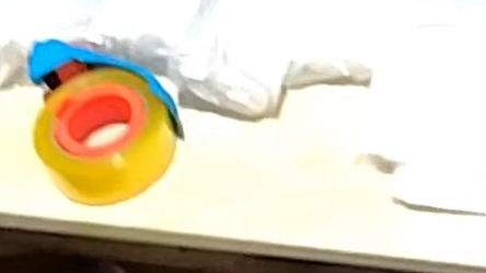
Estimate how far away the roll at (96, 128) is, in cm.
68.0
